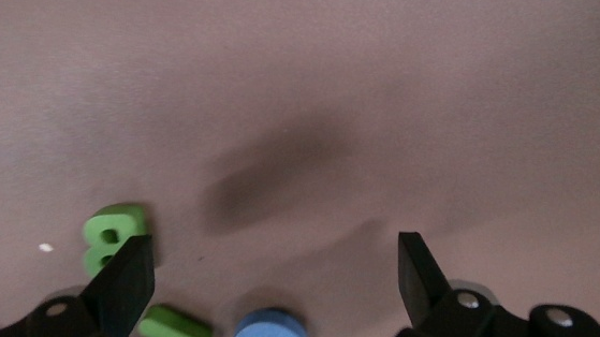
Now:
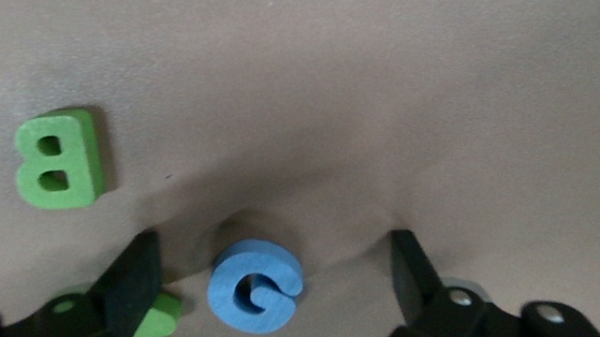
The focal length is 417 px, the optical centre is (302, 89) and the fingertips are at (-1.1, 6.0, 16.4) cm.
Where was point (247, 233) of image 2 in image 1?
[264, 303]
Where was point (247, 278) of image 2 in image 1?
out of view
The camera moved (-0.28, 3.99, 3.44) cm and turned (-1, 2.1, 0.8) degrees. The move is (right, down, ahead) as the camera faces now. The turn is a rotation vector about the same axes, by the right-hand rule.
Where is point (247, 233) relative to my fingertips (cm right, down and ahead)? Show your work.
Match in image 1: (264, 303)
Lens distortion: small
Corrected for the turn = (264, 303) rotated by (1, -2.1, -0.8) degrees = (252, 295)
Shift in y = 295 − 233 = 62 px
Pixels from centre = 295 − 89 = 206 px
Depth = (focal length × move down − pixels from centre × move ahead) ÷ shift = (417 × 3.99 − 206 × 3.44) ÷ 62 = (1663.83 − 708.64) ÷ 62 = 955.19 ÷ 62 = 15.4 cm
Right of the camera = (x − centre x) × depth ÷ focal length = (247 − 302) × 15.4 ÷ 417 = -2.0 cm
Down from the camera = (y − centre y) × depth ÷ focal length = (233 − 89) × 15.4 ÷ 417 = 5.3 cm
Offset = (right, down, depth) − fingertips = (-2.0, 5.3, 15.4) − (-1.1, 6.0, 16.4) = (-0.9, -0.7, -1.0) cm
Between the fingers? yes
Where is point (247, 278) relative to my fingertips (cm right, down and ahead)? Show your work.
Match in image 1: out of view, so can't triangulate
Depth ≈ 14.8 cm
Right of the camera = (x − centre x) × depth ÷ focal length = (247 − 302) × 14.8 ÷ 417 = -2.0 cm
Down from the camera = (y − centre y) × depth ÷ focal length = (278 − 89) × 14.8 ÷ 417 = 6.7 cm
Offset = (right, down, depth) − fingertips = (-2.0, 6.7, 14.8) − (-1.1, 6.0, 16.4) = (-0.9, 0.7, -1.6) cm
Between the fingers? yes
